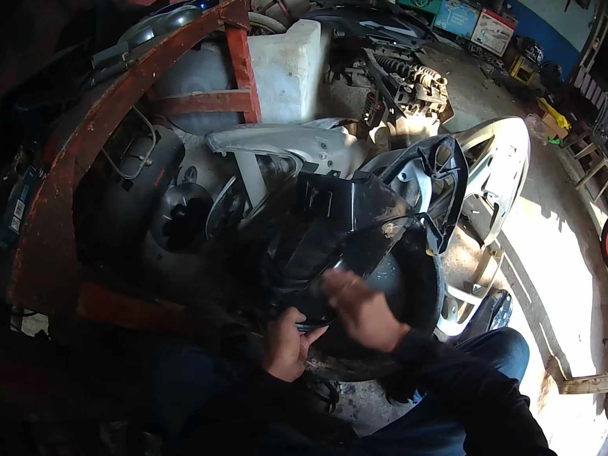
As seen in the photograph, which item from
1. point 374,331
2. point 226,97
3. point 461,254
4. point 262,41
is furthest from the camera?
point 461,254

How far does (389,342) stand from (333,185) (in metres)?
0.289

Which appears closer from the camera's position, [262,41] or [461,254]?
[262,41]

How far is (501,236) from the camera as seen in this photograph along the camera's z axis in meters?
0.818

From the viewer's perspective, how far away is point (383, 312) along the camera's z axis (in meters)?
0.333

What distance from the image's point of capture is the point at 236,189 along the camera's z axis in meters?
0.742

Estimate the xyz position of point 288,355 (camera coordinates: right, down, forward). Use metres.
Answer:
(-0.021, 0.162, 0.279)

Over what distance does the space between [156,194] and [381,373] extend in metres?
0.849

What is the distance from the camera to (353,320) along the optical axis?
1.071 feet

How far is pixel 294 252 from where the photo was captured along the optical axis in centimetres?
44.1

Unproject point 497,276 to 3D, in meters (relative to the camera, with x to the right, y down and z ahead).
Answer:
(0.795, 0.194, 0.751)

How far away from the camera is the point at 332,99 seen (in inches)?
44.89

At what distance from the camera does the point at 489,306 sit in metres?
0.664

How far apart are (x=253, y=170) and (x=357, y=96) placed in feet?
2.700

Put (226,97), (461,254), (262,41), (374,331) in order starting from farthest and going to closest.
1. (461,254)
2. (226,97)
3. (262,41)
4. (374,331)

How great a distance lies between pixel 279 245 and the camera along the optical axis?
464mm

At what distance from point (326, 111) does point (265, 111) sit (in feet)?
1.141

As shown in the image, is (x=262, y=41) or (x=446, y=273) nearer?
(x=262, y=41)

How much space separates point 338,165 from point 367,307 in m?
0.552

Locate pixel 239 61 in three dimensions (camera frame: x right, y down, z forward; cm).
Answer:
(-20.5, -51.6, 60.4)

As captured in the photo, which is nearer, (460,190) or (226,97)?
(460,190)

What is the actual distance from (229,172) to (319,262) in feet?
2.192

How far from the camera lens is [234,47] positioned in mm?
559
